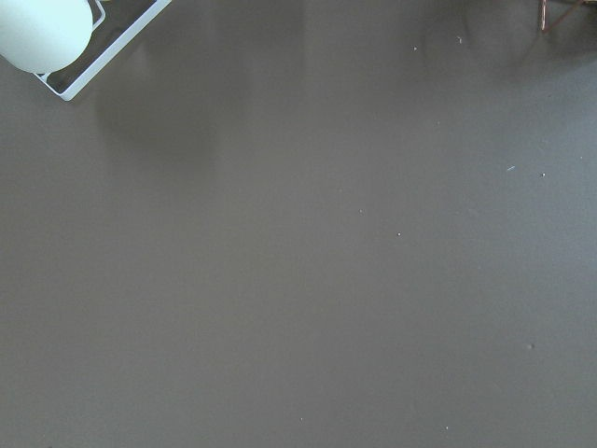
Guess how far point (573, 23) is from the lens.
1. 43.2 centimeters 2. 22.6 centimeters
1. 43.2 centimeters
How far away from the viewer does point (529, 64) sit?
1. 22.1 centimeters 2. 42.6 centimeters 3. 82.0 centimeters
2. 42.6 centimeters
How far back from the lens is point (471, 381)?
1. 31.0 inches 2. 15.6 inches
2. 15.6 inches
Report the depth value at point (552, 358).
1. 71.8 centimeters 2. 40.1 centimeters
2. 40.1 centimeters
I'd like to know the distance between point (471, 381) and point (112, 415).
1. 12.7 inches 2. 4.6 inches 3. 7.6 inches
1. 12.7 inches
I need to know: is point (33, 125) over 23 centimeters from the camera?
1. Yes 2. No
1. Yes
